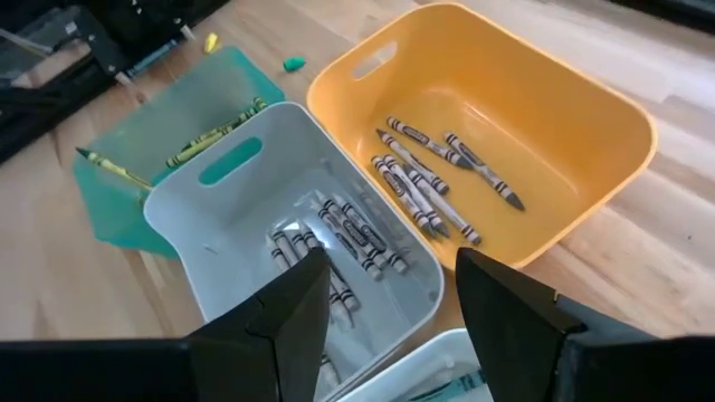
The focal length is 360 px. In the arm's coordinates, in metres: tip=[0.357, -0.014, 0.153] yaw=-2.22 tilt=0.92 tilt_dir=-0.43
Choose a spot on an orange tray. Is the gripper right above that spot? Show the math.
Orange tray: pixel (560, 134)
Going straight down, the gripper lands at: (432, 319)
Offset right in the picture ≈ 0.098 m
Offset up in the picture ≈ 0.134 m
Picture right, in the arm's axes = (cos(yaw), sin(yaw)) = (cos(-2.22), sin(-2.22)) = (-0.605, -0.797)
Picture up, in the arm's axes = (-sin(yaw), cos(yaw)) = (0.797, -0.605)
Move = offset right · picture right + offset up · picture up = 0.098 · (-0.605, -0.797) + 0.134 · (0.797, -0.605) = (0.048, -0.159) m
Target = tip + move = (0.357, -0.014) + (0.048, -0.159) = (0.405, -0.173) m
Distance to move = √(0.048² + (-0.159)²) = 0.166 m
Lined up (within 0.02 m)? 0.166 ≥ 0.02, so no
